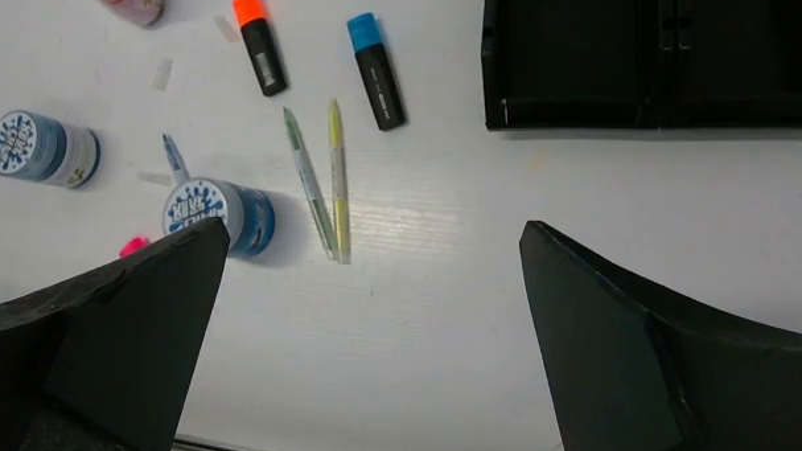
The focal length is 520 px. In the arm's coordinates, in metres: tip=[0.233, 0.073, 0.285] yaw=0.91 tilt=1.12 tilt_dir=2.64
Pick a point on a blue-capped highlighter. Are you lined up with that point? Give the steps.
Blue-capped highlighter: pixel (371, 56)
Spot straight below the gripper: (491, 264)
Error right in the picture ≈ -0.092 m
Error up in the picture ≈ 0.174 m
Picture right, in the arm's axes = (cos(yaw), sin(yaw)) = (cos(0.91), sin(0.91)) = (0.614, 0.790)
Picture up, in the arm's axes = (-sin(yaw), cos(yaw)) = (-0.790, 0.614)
Move = error right × picture right + error up × picture up = -0.092 × (0.614, 0.790) + 0.174 × (-0.790, 0.614) = (-0.194, 0.034) m
New position = tip + move = (0.233, 0.073) + (-0.194, 0.034) = (0.039, 0.107) m
Length of the move = √((-0.194)² + 0.034²) = 0.197 m
Lined up (within 0.02 m)? 0.197 ≥ 0.02, so no
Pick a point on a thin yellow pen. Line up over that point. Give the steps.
Thin yellow pen: pixel (336, 132)
Spot straight below the gripper: (491, 264)
Error right in the picture ≈ -0.130 m
Error up in the picture ≈ 0.114 m
Picture right, in the arm's axes = (cos(yaw), sin(yaw)) = (cos(0.91), sin(0.91)) = (0.614, 0.790)
Picture up, in the arm's axes = (-sin(yaw), cos(yaw)) = (-0.790, 0.614)
Move = error right × picture right + error up × picture up = -0.130 × (0.614, 0.790) + 0.114 × (-0.790, 0.614) = (-0.170, -0.033) m
New position = tip + move = (0.233, 0.073) + (-0.170, -0.033) = (0.063, 0.040) m
Length of the move = √((-0.170)² + (-0.033)²) = 0.173 m
Lined up already (within 0.02 m)? 0.173 ≥ 0.02, so no
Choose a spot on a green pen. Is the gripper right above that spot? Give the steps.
Green pen: pixel (301, 156)
Spot straight below the gripper: (491, 264)
Error right in the picture ≈ -0.162 m
Error up in the picture ≈ 0.094 m
Picture right, in the arm's axes = (cos(yaw), sin(yaw)) = (cos(0.91), sin(0.91)) = (0.614, 0.790)
Picture up, in the arm's axes = (-sin(yaw), cos(yaw)) = (-0.790, 0.614)
Move = error right × picture right + error up × picture up = -0.162 × (0.614, 0.790) + 0.094 × (-0.790, 0.614) = (-0.174, -0.070) m
New position = tip + move = (0.233, 0.073) + (-0.174, -0.070) = (0.059, 0.003) m
Length of the move = √((-0.174)² + (-0.070)²) = 0.188 m
Lined up (within 0.02 m)? 0.188 ≥ 0.02, so no
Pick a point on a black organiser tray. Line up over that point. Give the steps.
Black organiser tray: pixel (659, 11)
Spot straight below the gripper: (491, 264)
Error right in the picture ≈ 0.121 m
Error up in the picture ≈ 0.151 m
Picture right, in the arm's axes = (cos(yaw), sin(yaw)) = (cos(0.91), sin(0.91)) = (0.614, 0.790)
Picture up, in the arm's axes = (-sin(yaw), cos(yaw)) = (-0.790, 0.614)
Move = error right × picture right + error up × picture up = 0.121 × (0.614, 0.790) + 0.151 × (-0.790, 0.614) = (-0.045, 0.188) m
New position = tip + move = (0.233, 0.073) + (-0.045, 0.188) = (0.188, 0.261) m
Length of the move = √((-0.045)² + 0.188²) = 0.193 m
Lined up already (within 0.02 m)? 0.193 ≥ 0.02, so no
